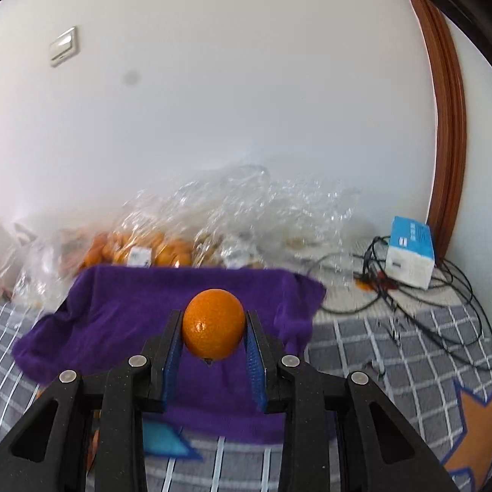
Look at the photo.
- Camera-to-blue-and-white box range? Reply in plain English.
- Depth: 10.4 in.
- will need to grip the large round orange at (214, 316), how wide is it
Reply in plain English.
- It's about 1.2 in across.
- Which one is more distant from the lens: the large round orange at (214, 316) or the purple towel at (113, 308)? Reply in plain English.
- Farther: the purple towel
